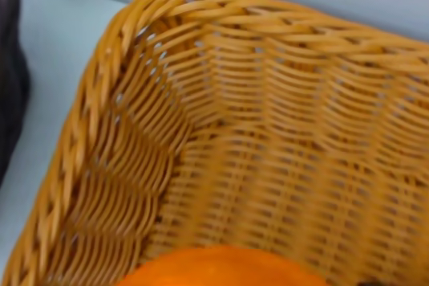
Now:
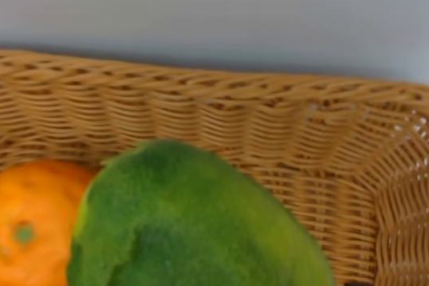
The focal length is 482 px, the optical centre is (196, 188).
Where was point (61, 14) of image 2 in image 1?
out of view
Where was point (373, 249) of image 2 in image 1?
out of view
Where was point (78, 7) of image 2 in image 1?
out of view
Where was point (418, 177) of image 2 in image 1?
out of view
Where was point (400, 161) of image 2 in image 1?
out of view
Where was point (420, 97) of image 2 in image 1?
out of view
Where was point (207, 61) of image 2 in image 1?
out of view
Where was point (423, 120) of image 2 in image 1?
out of view
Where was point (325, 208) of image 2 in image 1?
out of view
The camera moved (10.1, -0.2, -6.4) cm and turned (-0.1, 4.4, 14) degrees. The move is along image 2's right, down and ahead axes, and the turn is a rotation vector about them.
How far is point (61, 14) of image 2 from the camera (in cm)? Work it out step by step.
Match in image 1: out of view, so can't triangulate
Depth by eye ≈ 24.7 cm
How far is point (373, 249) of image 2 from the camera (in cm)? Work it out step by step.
Match in image 1: out of view, so can't triangulate
Depth by eye ≈ 28.2 cm
